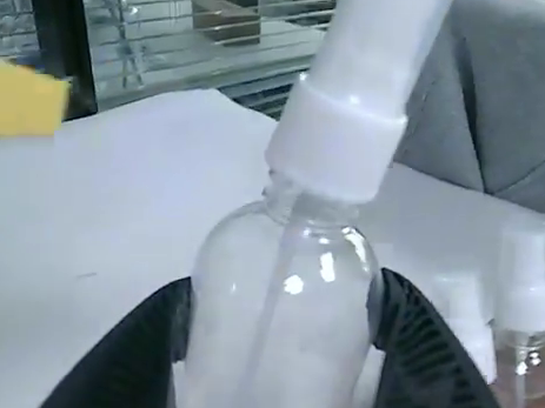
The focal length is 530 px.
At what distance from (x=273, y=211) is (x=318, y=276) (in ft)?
0.056

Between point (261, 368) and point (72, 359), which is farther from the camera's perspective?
point (72, 359)

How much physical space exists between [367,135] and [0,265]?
15.61 inches

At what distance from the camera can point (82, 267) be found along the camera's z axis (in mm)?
418

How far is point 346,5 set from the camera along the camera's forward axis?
0.318ft

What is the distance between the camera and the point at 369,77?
3.82 inches

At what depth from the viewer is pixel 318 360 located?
12.0cm

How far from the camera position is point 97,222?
0.471 metres

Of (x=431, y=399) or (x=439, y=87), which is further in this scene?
(x=439, y=87)

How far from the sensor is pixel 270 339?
4.63 inches

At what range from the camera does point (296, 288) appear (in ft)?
0.373

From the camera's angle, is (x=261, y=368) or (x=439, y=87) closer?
(x=261, y=368)

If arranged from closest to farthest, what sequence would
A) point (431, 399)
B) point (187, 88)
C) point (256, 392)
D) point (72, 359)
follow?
1. point (431, 399)
2. point (256, 392)
3. point (72, 359)
4. point (187, 88)

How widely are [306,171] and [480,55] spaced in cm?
42.3

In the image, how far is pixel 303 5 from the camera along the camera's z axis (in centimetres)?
89.3

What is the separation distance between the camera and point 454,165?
524mm

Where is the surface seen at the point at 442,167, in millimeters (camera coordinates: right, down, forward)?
(173, -37, 536)

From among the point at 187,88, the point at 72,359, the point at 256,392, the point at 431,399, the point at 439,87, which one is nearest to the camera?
the point at 431,399

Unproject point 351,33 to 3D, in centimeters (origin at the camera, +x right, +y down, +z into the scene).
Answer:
(1.4, -3.1, 9.6)

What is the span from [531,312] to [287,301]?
133 mm

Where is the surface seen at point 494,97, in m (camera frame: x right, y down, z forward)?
(0.201, -0.097, 0.475)

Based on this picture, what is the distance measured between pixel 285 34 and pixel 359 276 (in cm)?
83.0

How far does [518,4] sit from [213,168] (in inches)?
12.70
